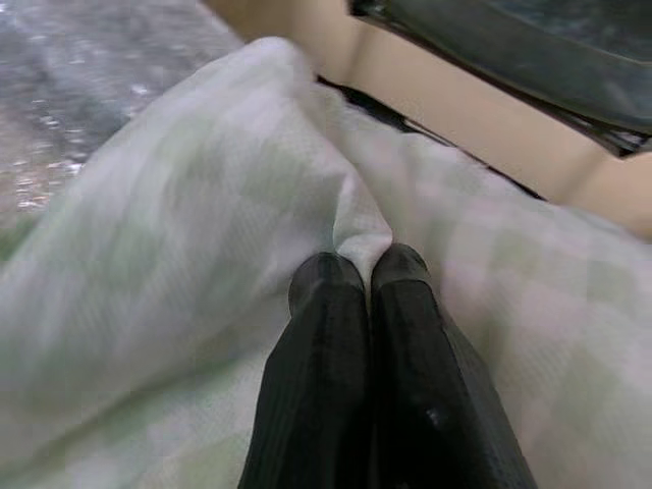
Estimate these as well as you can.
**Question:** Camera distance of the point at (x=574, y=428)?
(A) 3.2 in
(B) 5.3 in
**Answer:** (A)

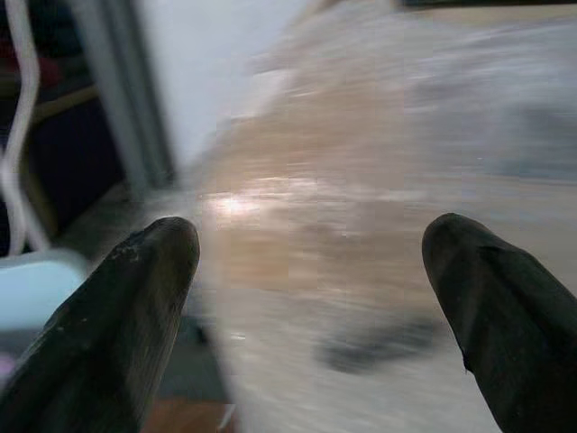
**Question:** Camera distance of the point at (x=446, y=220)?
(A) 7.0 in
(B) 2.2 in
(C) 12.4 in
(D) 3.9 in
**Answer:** (D)

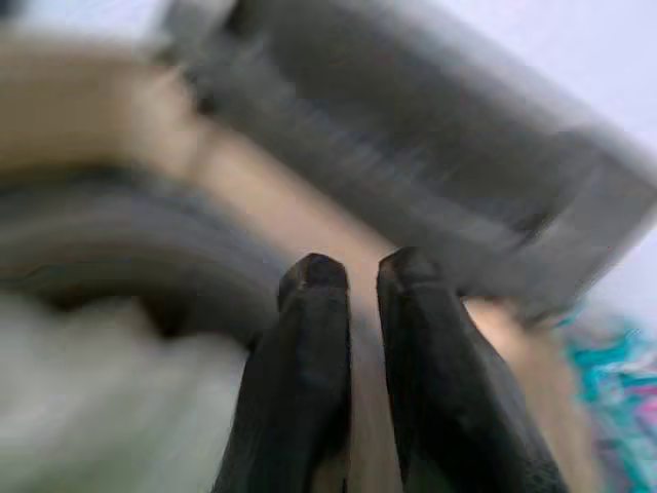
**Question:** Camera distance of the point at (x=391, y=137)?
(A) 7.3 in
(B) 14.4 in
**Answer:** (B)

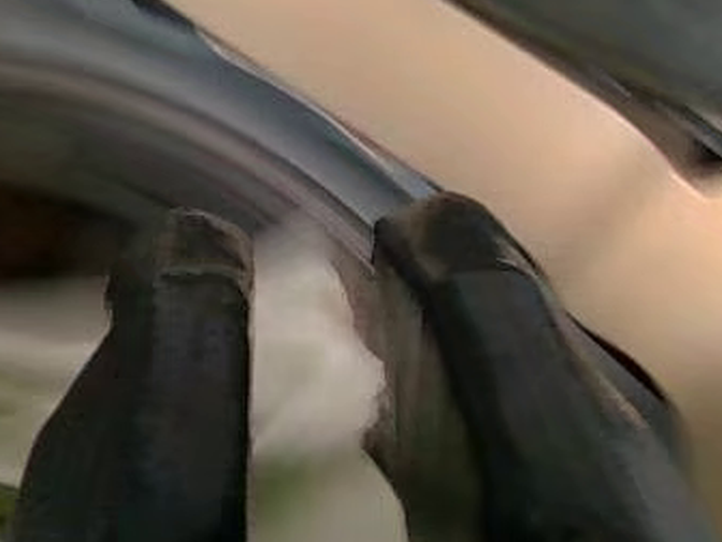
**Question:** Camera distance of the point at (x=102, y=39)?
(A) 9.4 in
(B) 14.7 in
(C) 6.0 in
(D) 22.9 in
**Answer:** (B)

